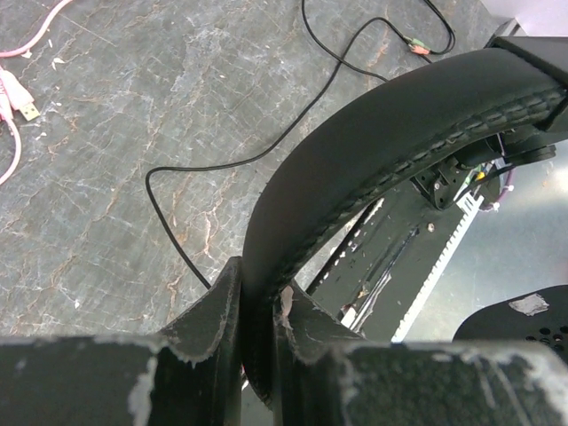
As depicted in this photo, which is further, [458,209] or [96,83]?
[458,209]

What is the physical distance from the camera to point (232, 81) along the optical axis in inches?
16.41

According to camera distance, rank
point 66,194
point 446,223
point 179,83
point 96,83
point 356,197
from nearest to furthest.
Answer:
point 356,197, point 66,194, point 96,83, point 179,83, point 446,223

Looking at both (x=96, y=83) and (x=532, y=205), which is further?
(x=532, y=205)

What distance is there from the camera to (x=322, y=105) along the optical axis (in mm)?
466

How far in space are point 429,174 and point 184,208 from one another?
32.7cm

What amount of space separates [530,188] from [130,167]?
1.932ft

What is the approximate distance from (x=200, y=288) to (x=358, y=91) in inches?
12.41

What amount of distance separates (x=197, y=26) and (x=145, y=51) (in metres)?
0.067

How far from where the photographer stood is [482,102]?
0.249 feet

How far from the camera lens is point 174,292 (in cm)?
35.4

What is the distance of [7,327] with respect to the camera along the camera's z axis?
0.956ft

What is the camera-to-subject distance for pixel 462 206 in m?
0.542

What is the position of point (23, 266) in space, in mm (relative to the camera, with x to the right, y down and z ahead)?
(-215, 44, 302)

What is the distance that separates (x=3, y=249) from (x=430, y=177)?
481 millimetres

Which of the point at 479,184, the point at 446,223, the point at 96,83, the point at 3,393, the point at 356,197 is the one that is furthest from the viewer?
the point at 479,184

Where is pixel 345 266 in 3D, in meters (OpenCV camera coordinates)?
(0.069, 0.061, 0.441)

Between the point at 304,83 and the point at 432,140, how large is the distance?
0.407 meters

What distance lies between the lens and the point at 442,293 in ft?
1.641

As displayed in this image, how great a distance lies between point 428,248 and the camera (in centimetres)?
50.1

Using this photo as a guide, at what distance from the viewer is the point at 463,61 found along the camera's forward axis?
0.084m

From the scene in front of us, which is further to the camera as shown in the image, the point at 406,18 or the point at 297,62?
the point at 406,18

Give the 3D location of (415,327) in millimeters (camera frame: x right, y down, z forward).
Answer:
(159, 138, 473)
